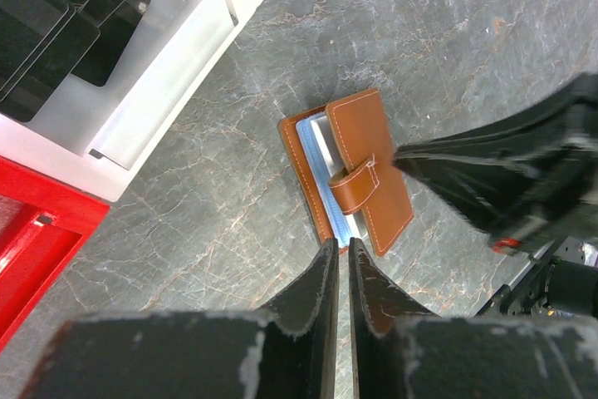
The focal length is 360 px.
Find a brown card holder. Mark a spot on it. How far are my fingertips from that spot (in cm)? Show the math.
Where the fingertips would meet: at (343, 245), depth ≈ 14.9 cm
Brown card holder: at (367, 189), depth ≈ 22.7 cm
Forward = object depth − fingertip depth = 22.7 − 14.9 = 7.8 cm
Right of the fingertips ≈ 1.4 cm
Down from the fingertips ≈ -2.6 cm
Total distance = √(forward² + right² + down²) = √(7.8² + 1.4² + (-2.6)²) = 8.3 cm
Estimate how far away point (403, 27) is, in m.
0.29
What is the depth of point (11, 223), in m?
0.14
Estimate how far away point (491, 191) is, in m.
0.22
